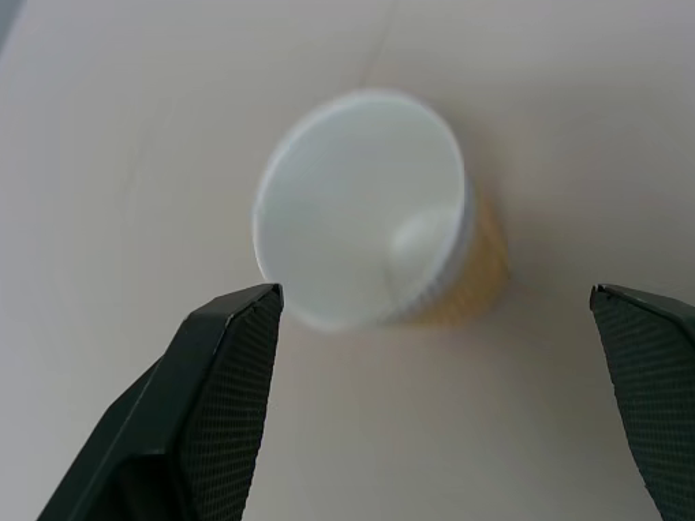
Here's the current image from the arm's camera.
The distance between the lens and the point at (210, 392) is 6.7 cm.
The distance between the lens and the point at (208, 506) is 6.8 cm.
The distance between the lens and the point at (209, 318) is 7.8 cm.
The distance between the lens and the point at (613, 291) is 9.3 cm.
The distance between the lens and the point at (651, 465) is 7.9 cm.
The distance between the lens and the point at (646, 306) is 8.2 cm.
